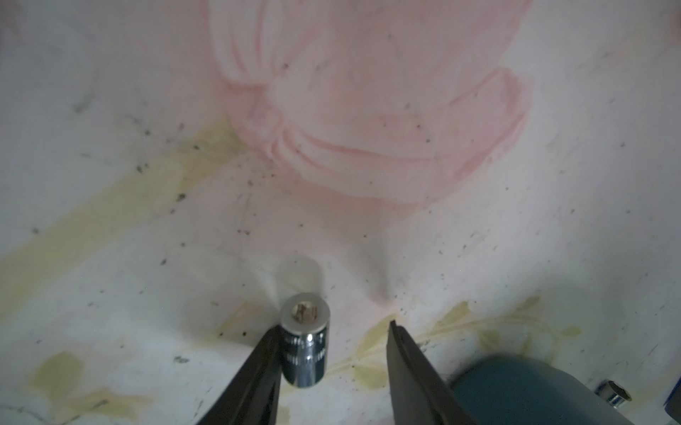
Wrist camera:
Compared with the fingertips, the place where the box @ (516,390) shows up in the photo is lower.
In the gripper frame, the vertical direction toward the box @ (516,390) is down.
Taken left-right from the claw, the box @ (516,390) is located 9.9cm right.
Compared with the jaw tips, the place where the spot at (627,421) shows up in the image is lower.
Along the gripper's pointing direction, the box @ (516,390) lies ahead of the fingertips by 1.1cm.
